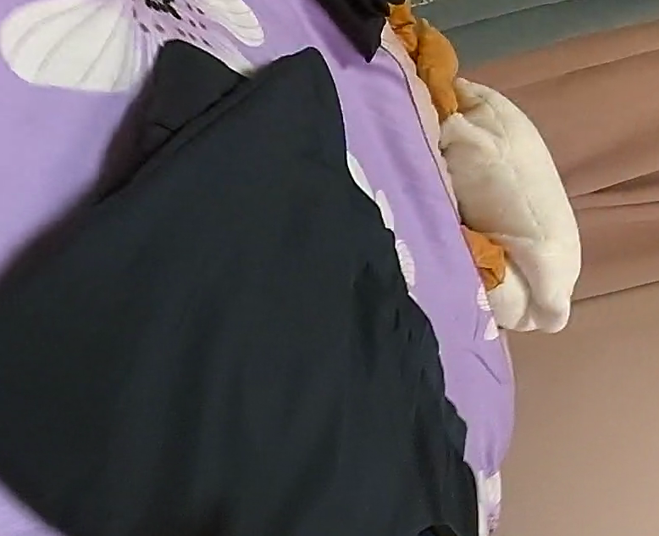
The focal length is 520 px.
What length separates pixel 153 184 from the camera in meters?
0.153

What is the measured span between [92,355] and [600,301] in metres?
1.812

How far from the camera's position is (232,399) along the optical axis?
0.166 meters

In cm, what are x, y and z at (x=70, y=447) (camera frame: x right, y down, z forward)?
(-5.7, 3.9, 10.0)

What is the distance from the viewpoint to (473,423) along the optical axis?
77.0cm

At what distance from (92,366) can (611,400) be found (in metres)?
1.547

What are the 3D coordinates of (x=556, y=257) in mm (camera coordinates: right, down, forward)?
(394, -35, 841)

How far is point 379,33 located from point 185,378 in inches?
20.15

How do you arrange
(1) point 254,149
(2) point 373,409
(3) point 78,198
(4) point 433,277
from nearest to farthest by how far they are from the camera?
(3) point 78,198 < (1) point 254,149 < (2) point 373,409 < (4) point 433,277

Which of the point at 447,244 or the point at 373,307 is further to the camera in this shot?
the point at 447,244

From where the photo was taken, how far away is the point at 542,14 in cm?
113.6

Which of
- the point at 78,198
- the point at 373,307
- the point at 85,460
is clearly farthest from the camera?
the point at 373,307

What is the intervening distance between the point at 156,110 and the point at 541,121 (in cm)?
136.4

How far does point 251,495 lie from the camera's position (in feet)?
0.524

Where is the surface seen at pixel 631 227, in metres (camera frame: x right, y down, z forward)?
(0.966, -0.177, 1.450)

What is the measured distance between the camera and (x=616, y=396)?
1337 millimetres

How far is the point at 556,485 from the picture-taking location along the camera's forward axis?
1.207m

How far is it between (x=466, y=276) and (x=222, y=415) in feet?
2.168

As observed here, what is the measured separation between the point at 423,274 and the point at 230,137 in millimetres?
493

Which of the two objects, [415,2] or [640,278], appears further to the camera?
[640,278]

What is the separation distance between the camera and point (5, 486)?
0.088 meters

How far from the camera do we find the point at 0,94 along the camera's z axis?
125 mm
